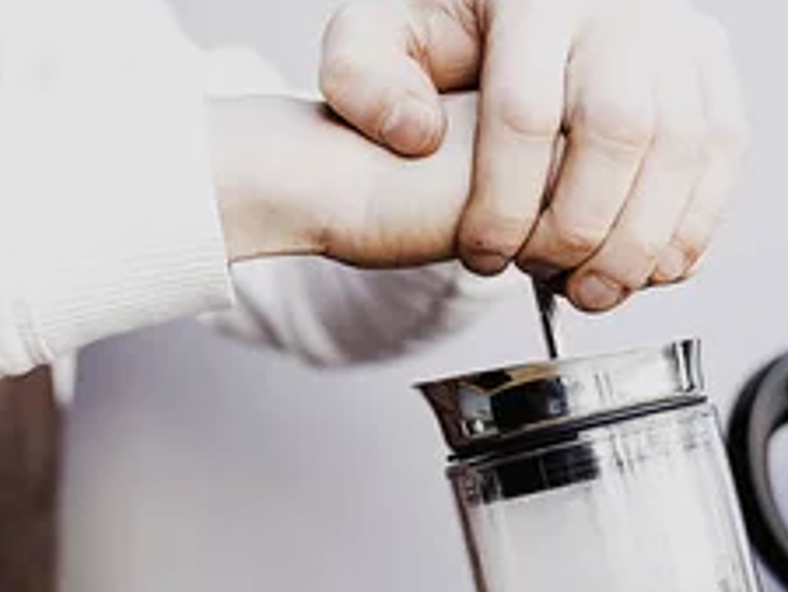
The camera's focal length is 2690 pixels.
From the viewpoint of this photo, the french press lid located at x=562, y=397 is 0.90 m away.
By my estimate, the spot at pixel x=691, y=96 is 0.97 m from the camera.
When the spot at pixel x=253, y=551 and the spot at pixel x=621, y=499 are compared by distance to the camera, the closer is the spot at pixel x=621, y=499.
